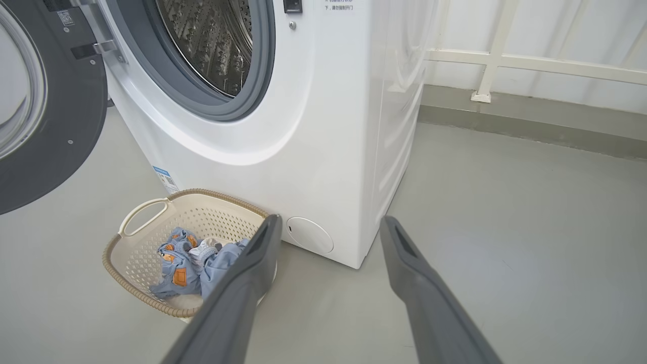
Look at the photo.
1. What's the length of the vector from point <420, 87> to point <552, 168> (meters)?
~0.521 m
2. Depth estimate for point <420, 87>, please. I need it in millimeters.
~549 mm
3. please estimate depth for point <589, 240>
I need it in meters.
~0.512 m
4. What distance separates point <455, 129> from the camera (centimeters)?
~92.8 cm
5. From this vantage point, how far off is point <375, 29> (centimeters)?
~23.1 cm
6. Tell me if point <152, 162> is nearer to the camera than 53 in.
Yes
